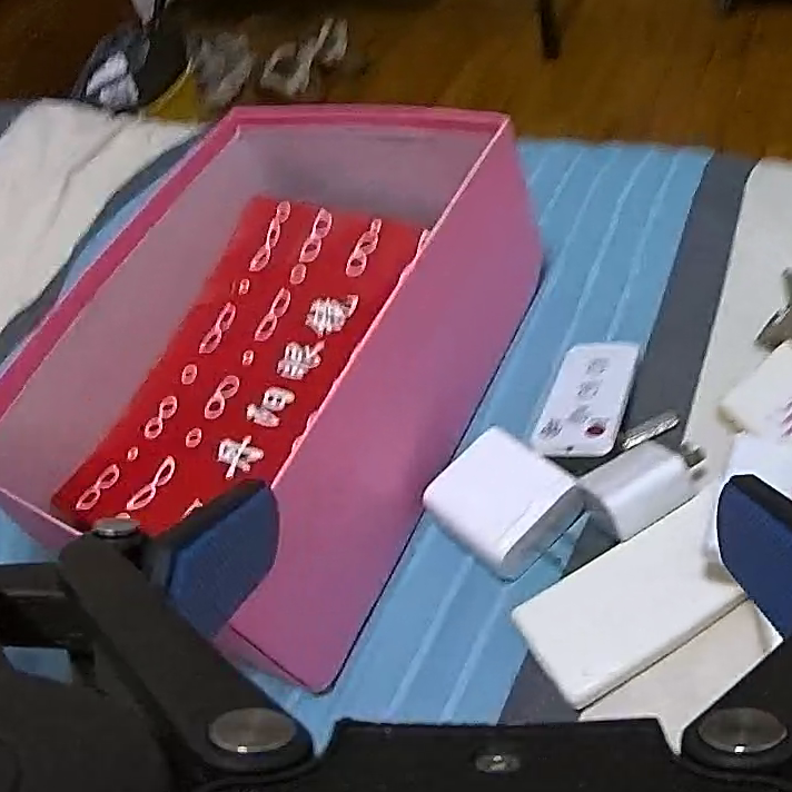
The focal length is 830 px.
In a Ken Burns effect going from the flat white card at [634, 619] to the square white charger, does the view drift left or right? left
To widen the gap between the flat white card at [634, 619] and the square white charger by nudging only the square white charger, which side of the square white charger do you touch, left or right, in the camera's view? right
